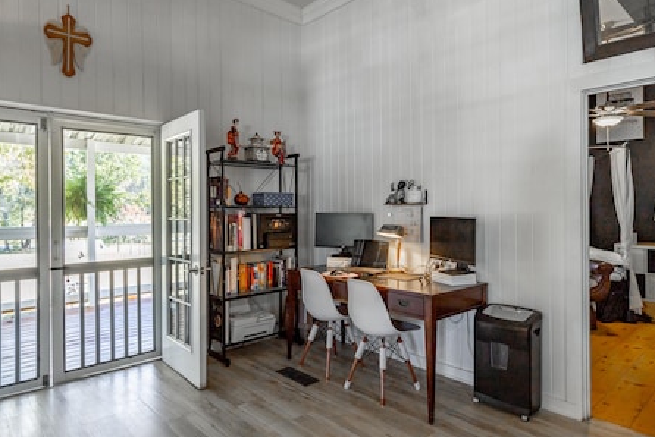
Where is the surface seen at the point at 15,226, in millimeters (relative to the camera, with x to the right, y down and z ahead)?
(-2260, 56, 3281)

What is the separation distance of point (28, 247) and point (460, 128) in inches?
133

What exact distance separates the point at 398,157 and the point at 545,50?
141 centimetres

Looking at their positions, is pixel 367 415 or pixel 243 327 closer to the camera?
pixel 367 415

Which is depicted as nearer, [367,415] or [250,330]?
[367,415]

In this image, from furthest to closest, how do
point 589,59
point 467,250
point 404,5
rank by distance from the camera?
point 404,5
point 467,250
point 589,59

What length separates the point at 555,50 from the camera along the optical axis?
9.04 ft

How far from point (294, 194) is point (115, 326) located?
198 cm

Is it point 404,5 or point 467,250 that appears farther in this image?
point 404,5

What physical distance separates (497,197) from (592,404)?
155cm

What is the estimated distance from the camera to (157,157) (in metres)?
3.94

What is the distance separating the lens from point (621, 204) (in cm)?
547

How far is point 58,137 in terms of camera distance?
135 inches

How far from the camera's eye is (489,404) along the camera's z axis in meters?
2.89

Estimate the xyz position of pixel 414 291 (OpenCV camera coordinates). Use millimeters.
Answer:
(589, 484, 2890)

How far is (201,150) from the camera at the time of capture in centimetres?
332

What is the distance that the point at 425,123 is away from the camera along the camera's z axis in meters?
3.57

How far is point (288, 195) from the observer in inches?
170

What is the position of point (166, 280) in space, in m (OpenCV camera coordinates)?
(-1.41, 0.55, 3.93)

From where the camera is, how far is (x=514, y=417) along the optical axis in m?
2.76

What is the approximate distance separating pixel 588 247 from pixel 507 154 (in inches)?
31.9

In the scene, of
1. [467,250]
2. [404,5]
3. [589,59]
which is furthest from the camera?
[404,5]

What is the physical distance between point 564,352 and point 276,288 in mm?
2562
